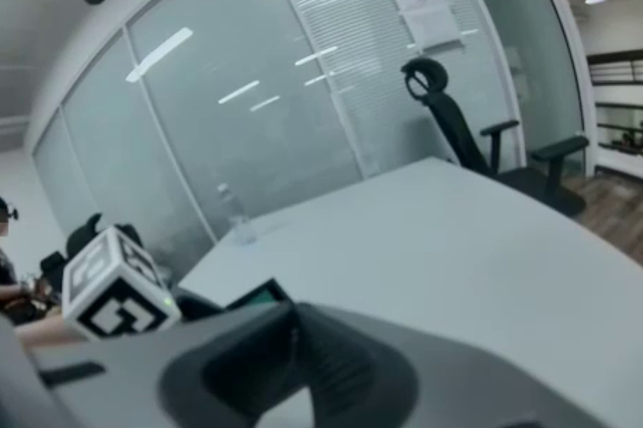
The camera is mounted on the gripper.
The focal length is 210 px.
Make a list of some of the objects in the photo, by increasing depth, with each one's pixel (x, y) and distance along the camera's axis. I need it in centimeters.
1. black tablet: [270, 292], 28.2 cm
2. clear plastic bottle: [244, 231], 73.1 cm

